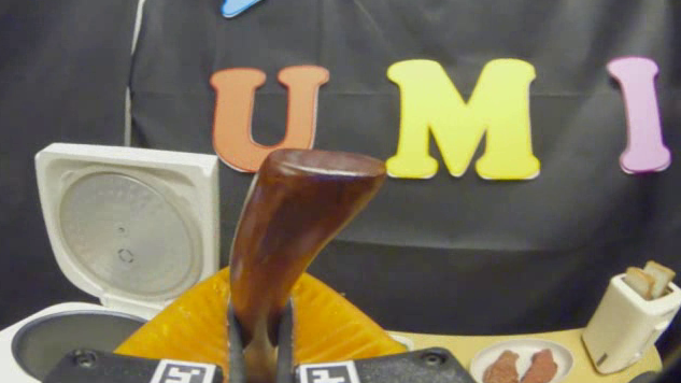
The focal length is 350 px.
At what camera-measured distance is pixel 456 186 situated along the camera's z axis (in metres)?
0.781

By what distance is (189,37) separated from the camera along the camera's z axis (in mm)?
891

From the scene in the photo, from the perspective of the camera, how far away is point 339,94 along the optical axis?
83.3cm

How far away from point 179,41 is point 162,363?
1111mm

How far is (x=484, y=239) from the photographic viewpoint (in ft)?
2.518

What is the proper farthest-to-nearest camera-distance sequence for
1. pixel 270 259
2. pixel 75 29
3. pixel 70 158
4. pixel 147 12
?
pixel 147 12 → pixel 75 29 → pixel 70 158 → pixel 270 259

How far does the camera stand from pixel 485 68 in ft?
2.452

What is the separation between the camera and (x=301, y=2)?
0.827 meters

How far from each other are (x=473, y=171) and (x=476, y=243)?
0.189 metres

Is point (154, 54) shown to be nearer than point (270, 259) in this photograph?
No

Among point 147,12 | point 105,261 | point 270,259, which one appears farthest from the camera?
point 147,12

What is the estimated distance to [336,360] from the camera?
86mm

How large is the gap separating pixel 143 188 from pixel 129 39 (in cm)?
99.9

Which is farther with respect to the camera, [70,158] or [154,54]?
[154,54]

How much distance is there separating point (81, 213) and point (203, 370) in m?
0.315

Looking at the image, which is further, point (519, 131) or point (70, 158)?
point (519, 131)

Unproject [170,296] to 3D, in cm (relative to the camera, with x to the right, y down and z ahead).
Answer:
(-17.2, 13.6, 32.5)

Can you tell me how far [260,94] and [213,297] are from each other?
0.850 meters

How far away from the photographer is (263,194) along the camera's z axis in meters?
0.076

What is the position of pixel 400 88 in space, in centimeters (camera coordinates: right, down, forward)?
(15.5, -27.3, 79.8)

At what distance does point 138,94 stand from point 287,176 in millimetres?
1131

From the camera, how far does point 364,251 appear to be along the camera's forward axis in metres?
0.832

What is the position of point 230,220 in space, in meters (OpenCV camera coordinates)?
(-0.296, 0.095, 0.914)
